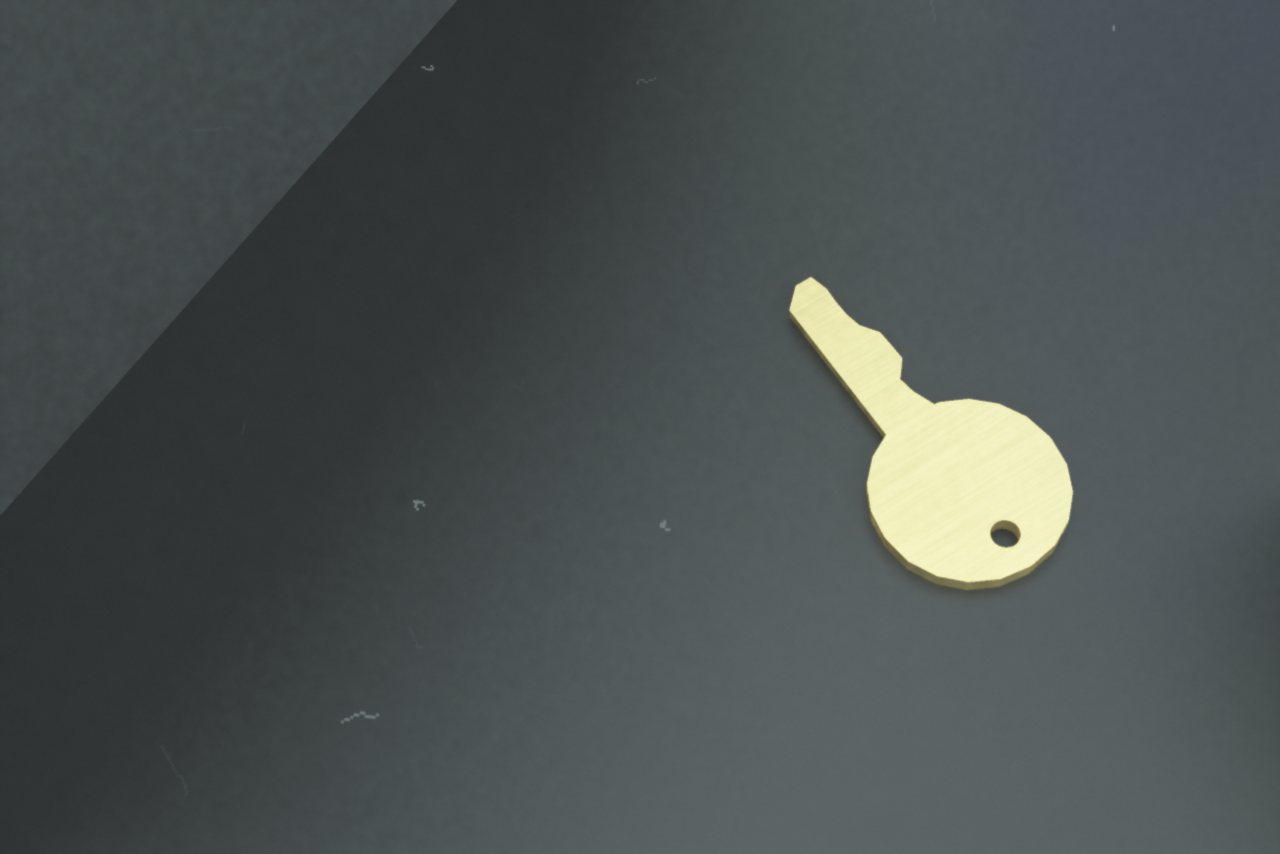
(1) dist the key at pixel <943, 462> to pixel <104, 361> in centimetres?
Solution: 12.6 cm
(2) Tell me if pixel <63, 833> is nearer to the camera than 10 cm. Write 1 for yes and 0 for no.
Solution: 0
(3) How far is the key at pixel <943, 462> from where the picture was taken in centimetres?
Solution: 19.5 cm
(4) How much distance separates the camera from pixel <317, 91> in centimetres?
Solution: 23.0 cm
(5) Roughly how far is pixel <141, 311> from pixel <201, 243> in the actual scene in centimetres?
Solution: 1.4 cm
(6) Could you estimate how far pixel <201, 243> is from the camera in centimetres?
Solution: 22.3 cm
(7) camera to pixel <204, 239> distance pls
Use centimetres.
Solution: 22.4 cm
